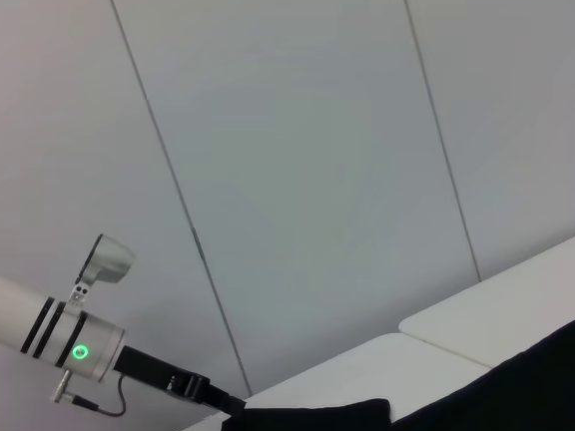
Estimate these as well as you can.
- range to pixel [403, 120]: 88 cm
- camera depth of pixel [249, 423]: 67 cm
- pixel [262, 194] camera range: 84 cm
- z offset pixel [570, 227] from pixel [238, 215]: 16 cm
- direct distance pixel [262, 194]–pixel [238, 215]: 4 cm
